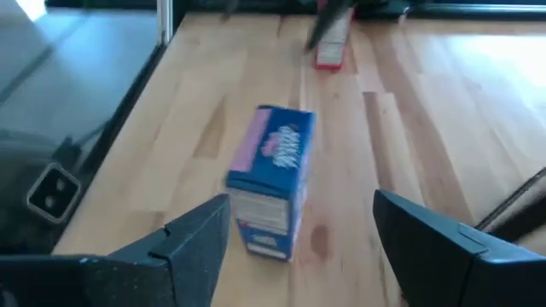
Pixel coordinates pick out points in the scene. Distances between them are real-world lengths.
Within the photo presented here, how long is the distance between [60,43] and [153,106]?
0.860 ft

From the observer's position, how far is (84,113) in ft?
1.205

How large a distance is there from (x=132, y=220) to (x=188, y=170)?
7.5cm

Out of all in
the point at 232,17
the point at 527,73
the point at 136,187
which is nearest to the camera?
the point at 136,187

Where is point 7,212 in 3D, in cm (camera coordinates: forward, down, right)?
(23.8, 5.0, -23.4)

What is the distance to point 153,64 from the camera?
0.438 meters

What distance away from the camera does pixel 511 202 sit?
283mm

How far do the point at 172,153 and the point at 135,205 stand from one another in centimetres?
7.2

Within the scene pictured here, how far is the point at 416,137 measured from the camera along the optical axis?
344 millimetres

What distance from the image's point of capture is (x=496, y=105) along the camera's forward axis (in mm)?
381

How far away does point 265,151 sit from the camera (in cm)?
17.2

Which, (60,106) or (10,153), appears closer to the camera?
(10,153)

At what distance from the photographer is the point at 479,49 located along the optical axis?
46.8cm

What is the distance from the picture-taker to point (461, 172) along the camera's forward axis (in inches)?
12.27

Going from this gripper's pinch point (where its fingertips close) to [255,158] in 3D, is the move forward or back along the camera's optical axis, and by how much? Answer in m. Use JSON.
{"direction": "forward", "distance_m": 0.060}

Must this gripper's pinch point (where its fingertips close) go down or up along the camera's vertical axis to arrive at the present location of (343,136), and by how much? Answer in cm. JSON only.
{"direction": "up", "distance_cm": 4.1}

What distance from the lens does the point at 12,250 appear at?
9.95 inches

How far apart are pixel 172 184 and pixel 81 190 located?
0.304ft

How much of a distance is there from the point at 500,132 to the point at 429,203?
0.525 ft

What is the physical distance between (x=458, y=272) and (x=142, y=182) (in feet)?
1.006

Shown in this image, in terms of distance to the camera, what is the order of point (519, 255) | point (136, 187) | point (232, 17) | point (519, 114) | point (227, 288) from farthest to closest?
point (232, 17) > point (519, 114) > point (136, 187) > point (227, 288) > point (519, 255)

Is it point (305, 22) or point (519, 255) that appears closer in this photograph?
point (519, 255)

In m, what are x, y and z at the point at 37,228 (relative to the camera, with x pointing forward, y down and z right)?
(0.253, 0.069, -0.223)

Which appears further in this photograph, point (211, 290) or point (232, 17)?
point (232, 17)

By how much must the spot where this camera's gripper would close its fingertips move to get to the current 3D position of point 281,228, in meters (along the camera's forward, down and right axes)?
(0.080, 0.032, -0.009)

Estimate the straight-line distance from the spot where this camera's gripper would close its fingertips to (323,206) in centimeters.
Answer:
18.4

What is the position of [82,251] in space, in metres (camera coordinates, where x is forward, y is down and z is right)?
(0.256, 0.090, -0.182)
